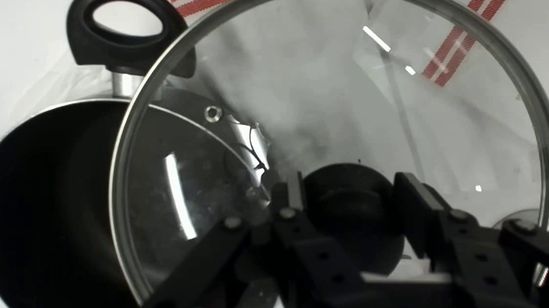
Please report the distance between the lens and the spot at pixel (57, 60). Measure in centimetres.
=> Approx. 33.5 centimetres
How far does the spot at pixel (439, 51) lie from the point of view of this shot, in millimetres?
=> Approx. 314 millimetres
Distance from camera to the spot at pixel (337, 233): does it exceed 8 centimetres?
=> Yes
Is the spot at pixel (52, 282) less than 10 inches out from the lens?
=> No
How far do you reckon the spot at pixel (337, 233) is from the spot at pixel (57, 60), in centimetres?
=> Approx. 31.6 centimetres
